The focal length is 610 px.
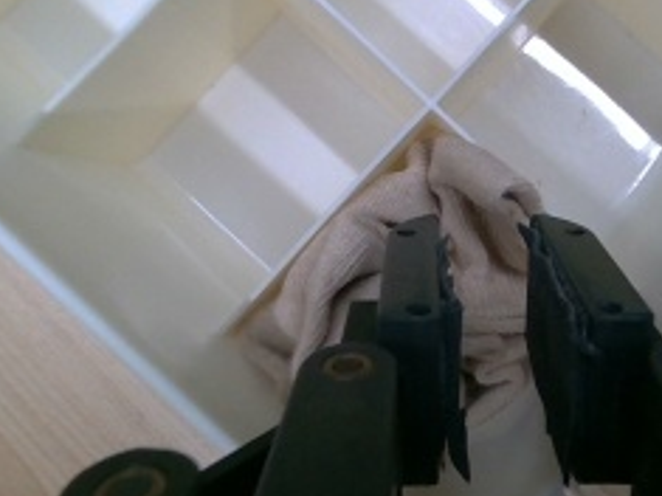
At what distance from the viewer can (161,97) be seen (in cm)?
16.3

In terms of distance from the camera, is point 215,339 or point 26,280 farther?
point 26,280

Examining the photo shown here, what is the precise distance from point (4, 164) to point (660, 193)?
153mm

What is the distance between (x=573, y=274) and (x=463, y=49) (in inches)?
4.28

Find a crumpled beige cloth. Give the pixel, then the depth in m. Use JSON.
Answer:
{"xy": [457, 215], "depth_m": 0.108}

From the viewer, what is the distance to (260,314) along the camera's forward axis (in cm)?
11.7

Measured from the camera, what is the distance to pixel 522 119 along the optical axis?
0.544 feet

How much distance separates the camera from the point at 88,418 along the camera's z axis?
7.45 inches

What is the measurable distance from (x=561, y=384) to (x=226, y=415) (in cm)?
5.6

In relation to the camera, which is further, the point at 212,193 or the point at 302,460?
the point at 212,193

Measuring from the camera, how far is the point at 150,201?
17.4 centimetres

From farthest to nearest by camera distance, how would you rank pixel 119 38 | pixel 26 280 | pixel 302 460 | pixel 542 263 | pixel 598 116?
pixel 26 280 → pixel 598 116 → pixel 119 38 → pixel 542 263 → pixel 302 460

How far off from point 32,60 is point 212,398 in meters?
0.129

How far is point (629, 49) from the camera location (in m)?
0.160

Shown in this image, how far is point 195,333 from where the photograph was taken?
12.5cm

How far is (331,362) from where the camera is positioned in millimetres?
70

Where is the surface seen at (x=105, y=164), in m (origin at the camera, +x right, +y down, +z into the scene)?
(-0.057, -0.022, 0.169)

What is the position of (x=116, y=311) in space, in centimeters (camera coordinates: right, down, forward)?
(-3.5, 1.0, 10.9)
